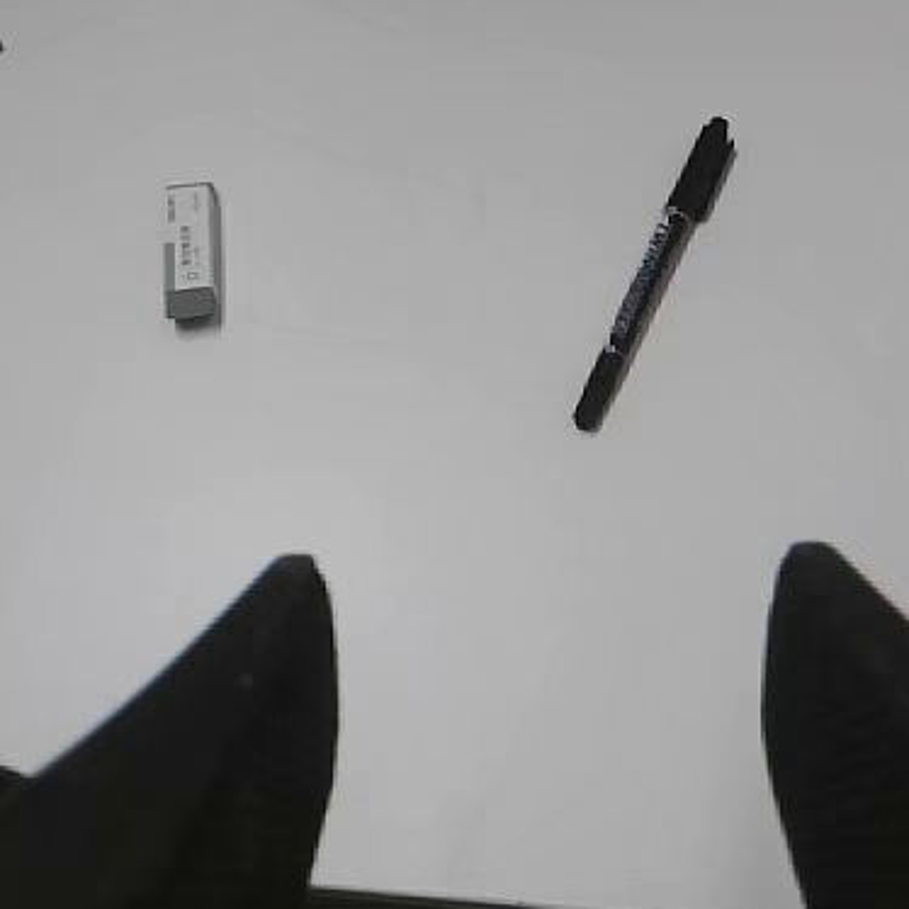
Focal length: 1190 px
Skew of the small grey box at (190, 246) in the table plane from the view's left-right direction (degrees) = 84 deg
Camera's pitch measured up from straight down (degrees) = 29 deg
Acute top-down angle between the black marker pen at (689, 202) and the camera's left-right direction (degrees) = 63 deg
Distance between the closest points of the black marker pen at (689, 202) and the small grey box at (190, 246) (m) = 0.123 metres
